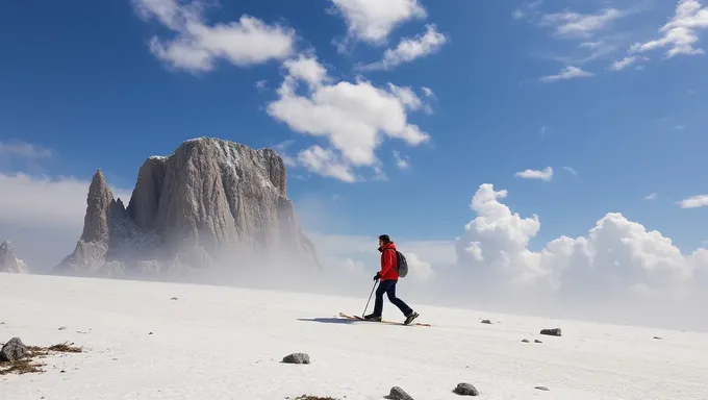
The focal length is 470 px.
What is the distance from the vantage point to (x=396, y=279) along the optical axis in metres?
13.5

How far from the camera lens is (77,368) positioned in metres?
5.84

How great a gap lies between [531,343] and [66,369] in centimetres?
866

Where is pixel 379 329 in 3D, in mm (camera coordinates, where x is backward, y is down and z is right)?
(-11320, 3129, 616)

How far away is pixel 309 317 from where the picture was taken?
1337 cm

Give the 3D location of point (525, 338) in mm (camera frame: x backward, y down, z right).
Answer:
(-11117, 3270, 4060)

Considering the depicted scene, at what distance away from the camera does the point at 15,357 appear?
595cm

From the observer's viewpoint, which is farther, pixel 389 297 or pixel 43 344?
pixel 389 297

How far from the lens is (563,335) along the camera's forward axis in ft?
40.8

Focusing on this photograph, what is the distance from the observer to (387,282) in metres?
13.4

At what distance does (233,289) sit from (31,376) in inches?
835

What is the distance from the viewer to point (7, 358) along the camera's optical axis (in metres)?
5.84

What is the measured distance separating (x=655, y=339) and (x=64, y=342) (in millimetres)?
14283

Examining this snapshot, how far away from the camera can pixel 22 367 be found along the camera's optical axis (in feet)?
18.4

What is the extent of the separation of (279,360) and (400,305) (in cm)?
672

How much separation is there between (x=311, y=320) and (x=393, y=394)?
770cm

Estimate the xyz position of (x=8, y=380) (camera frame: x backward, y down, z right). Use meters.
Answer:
(-5.07, 1.95, -3.73)

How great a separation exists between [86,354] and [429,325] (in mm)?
8606

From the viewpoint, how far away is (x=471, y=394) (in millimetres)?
5426
